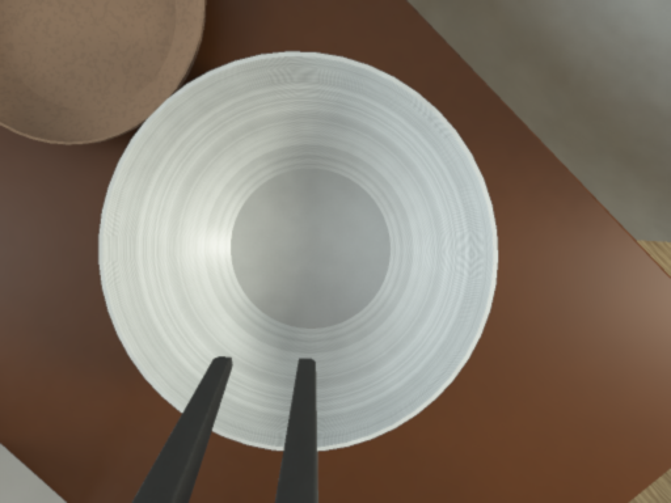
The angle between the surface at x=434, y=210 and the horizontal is 55 degrees.
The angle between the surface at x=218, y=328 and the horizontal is 51 degrees.
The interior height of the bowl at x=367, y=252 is 2.3 inches.
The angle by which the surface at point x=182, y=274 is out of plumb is 38 degrees.
